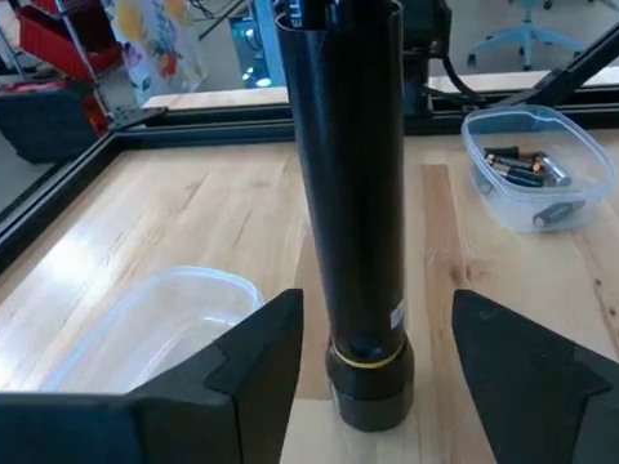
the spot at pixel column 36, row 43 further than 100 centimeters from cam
Yes.
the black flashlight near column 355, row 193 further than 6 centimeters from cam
Yes.
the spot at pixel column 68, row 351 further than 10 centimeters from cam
Yes.
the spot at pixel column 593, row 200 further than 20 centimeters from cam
Yes.
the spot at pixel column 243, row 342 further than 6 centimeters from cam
Yes.
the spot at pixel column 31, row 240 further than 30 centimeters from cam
Yes.
